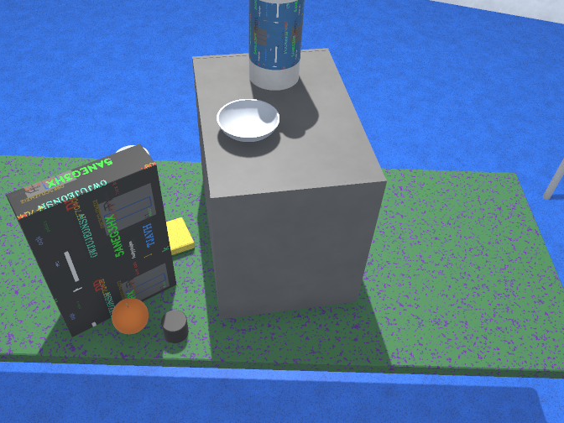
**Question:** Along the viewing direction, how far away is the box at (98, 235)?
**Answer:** 83.5 centimetres

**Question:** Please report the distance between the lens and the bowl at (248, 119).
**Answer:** 87.9 centimetres

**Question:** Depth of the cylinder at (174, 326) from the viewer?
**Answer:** 93.1 centimetres

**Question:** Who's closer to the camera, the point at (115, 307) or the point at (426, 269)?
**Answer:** The point at (115, 307)

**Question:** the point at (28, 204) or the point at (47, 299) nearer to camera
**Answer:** The point at (28, 204)

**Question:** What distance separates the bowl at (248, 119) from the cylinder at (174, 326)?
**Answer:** 36.7 centimetres

